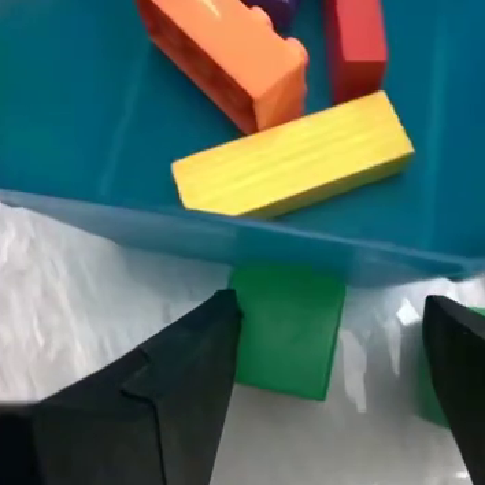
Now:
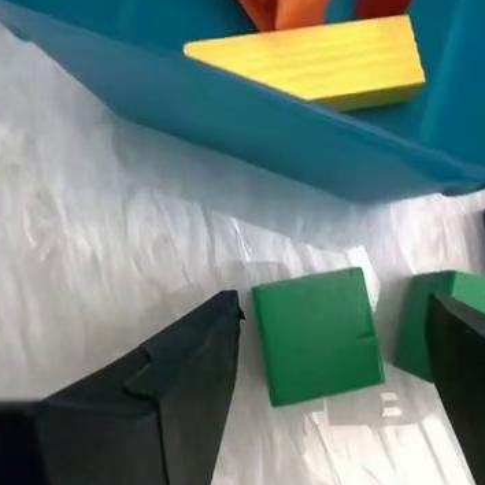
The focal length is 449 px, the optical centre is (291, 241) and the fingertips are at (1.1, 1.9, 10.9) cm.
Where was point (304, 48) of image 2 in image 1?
[288, 144]
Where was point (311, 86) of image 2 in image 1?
[299, 174]
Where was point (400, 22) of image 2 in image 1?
[377, 99]
